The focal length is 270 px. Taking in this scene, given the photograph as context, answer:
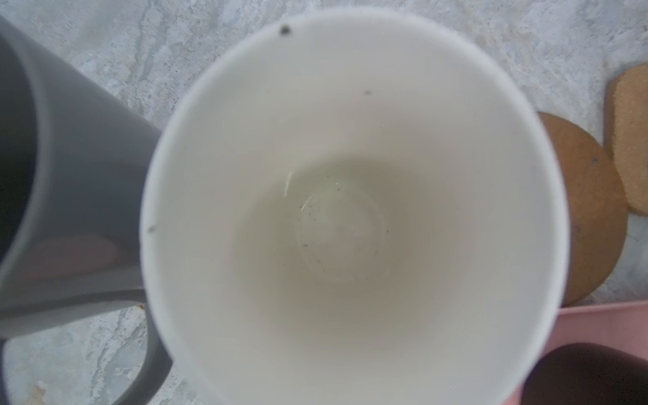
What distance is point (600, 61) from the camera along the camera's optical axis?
179mm

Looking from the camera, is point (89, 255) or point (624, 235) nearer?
point (89, 255)

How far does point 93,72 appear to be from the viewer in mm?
202

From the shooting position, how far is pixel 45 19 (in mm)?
211

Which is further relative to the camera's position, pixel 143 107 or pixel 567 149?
pixel 143 107

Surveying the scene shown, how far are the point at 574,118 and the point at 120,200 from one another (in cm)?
24.3

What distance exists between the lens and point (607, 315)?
149 mm

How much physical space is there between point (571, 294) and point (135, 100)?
295 mm

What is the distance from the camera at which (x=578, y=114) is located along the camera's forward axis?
0.175 meters

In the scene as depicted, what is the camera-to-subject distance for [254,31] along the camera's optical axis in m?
0.198

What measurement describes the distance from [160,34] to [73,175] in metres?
0.181

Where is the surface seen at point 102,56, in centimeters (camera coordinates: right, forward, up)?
(-15.3, 20.3, 9.4)

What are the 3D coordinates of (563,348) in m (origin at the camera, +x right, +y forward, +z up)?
(0.137, 0.147, -0.078)

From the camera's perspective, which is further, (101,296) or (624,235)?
(624,235)

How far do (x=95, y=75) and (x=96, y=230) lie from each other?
18.6 cm

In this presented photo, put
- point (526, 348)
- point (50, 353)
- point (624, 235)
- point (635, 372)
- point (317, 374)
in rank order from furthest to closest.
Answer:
1. point (50, 353)
2. point (624, 235)
3. point (635, 372)
4. point (317, 374)
5. point (526, 348)

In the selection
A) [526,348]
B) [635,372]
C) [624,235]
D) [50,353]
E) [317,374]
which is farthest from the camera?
[50,353]

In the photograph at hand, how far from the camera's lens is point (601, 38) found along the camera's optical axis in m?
0.181

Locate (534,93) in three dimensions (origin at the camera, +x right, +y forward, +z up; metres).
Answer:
(0.138, 0.178, 0.066)

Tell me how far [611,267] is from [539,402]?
0.273ft

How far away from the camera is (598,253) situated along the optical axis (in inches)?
5.89

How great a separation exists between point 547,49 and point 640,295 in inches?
6.09

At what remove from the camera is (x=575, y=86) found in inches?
6.99
